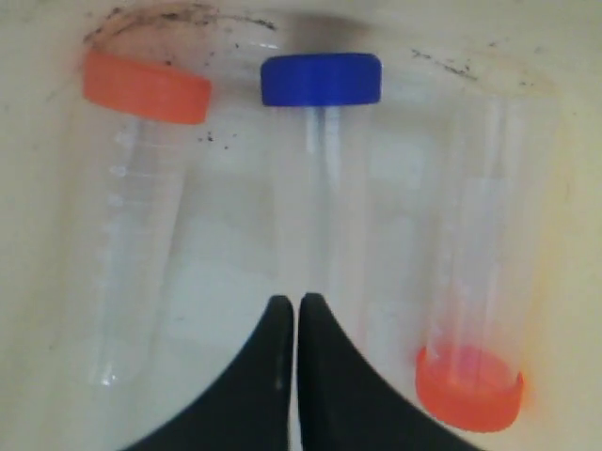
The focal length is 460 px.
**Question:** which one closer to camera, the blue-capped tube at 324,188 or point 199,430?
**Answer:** Between the blue-capped tube at 324,188 and point 199,430, the lens is nearest to point 199,430.

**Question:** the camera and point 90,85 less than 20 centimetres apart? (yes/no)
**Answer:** Yes.

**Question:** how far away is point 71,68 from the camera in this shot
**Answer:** Measured from the camera, point 71,68 is 13.8 centimetres away.

